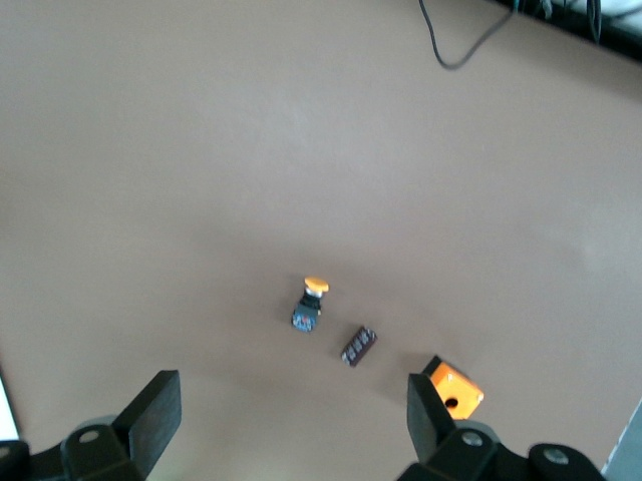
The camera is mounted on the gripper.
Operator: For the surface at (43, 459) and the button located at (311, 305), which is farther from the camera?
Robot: The button located at (311, 305).
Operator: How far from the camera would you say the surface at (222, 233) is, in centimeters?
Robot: 60.5cm.
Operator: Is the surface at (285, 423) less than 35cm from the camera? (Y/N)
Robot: N.
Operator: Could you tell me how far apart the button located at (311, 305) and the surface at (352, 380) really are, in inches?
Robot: 6.2in.
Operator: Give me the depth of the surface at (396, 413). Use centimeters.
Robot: 66.1cm.
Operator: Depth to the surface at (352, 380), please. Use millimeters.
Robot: 649mm.
